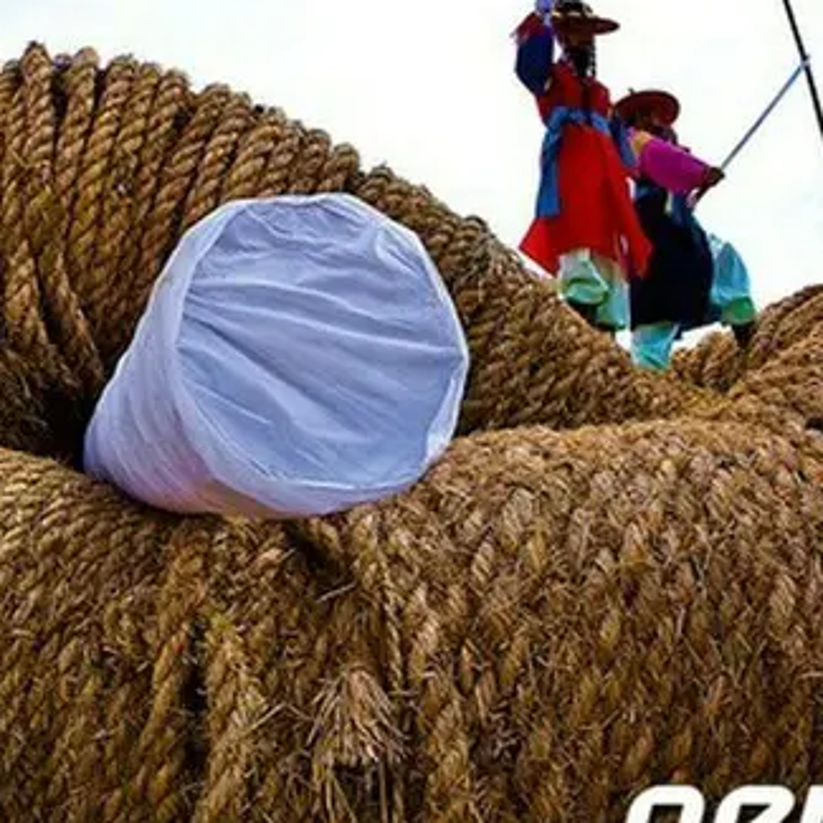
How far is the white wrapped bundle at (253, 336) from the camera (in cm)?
122.8
